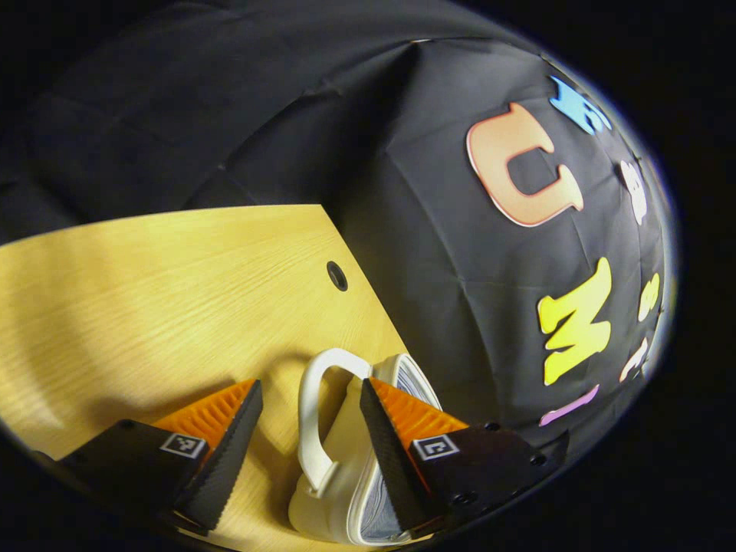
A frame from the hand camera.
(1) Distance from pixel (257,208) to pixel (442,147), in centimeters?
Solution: Roughly 33.3 cm
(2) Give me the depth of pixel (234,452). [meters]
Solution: Roughly 0.060 m
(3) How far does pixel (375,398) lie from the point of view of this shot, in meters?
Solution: Roughly 0.110 m
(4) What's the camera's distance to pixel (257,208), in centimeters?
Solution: Roughly 23.3 cm
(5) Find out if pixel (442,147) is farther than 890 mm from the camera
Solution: No
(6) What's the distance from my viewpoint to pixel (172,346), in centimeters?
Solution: Roughly 8.9 cm
